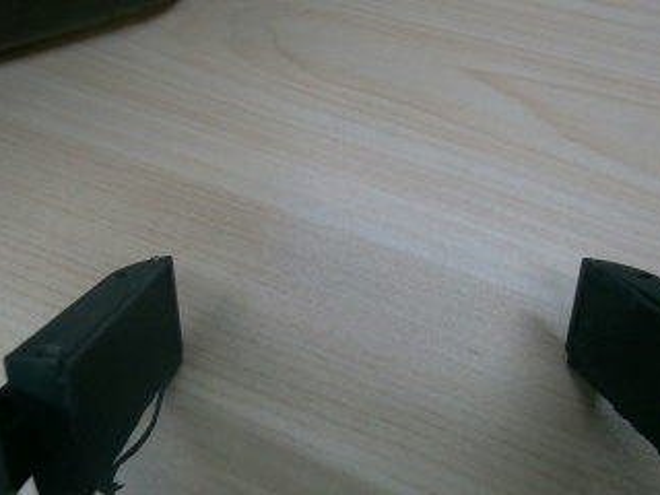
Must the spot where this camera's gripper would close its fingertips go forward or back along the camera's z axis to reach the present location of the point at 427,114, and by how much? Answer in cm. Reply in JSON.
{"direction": "forward", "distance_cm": 2.3}

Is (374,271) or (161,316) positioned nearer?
(161,316)

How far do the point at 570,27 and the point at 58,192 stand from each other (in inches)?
6.79

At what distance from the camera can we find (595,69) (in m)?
0.145

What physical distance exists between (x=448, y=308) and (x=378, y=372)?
23mm

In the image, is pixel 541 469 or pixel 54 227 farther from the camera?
pixel 54 227

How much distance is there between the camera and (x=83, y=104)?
0.452 feet

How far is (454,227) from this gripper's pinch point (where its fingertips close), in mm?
26

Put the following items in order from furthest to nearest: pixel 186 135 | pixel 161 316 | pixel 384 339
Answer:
pixel 186 135 > pixel 384 339 > pixel 161 316

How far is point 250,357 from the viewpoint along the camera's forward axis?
0.331ft

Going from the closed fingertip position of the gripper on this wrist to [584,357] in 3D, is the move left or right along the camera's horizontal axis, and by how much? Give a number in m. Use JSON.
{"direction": "right", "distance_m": 0.040}

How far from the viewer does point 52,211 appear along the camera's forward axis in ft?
0.391

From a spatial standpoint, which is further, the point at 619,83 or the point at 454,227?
the point at 619,83

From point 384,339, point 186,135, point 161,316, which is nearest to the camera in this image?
point 161,316

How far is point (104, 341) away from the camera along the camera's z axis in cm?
6.2

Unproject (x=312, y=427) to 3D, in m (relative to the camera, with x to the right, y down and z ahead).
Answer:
(-0.004, 0.038, 0.094)

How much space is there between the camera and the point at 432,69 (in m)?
0.145

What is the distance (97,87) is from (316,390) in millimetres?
116

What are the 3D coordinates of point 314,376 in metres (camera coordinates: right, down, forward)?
(-0.003, 0.028, 0.099)

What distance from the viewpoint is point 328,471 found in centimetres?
9.0

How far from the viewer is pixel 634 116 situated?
13.5 cm

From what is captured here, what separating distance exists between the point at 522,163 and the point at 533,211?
0.63 inches

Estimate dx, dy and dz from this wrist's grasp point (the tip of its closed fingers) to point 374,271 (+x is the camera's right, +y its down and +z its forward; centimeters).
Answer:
(0.1, -0.1, -0.2)

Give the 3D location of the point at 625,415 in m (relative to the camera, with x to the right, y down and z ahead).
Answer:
(0.049, 0.028, 0.073)

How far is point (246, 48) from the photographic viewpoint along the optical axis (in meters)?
0.150

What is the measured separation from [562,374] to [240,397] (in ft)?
0.233

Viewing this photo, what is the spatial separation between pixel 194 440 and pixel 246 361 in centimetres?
1.9
